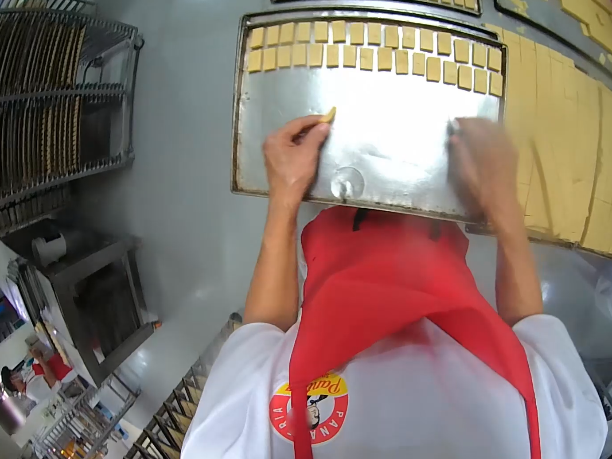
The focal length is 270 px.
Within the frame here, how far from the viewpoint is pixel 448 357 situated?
0.190 meters

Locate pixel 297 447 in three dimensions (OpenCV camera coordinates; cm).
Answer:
(-0.9, 15.5, 15.0)

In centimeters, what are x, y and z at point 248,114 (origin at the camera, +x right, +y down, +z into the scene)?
(-10.1, -19.8, 43.3)

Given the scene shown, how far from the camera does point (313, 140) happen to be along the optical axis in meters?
0.365

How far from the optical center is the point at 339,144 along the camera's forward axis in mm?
432

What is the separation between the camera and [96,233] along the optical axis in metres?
1.805

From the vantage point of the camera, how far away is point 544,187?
0.365m

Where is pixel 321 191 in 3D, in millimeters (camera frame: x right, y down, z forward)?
(25, -64, 455)

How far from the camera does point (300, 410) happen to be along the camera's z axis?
17.9cm

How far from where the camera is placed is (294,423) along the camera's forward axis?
6.65 inches

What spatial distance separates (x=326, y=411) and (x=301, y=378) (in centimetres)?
4.1

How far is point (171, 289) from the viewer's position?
2.220 metres

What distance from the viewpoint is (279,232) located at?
0.368 metres
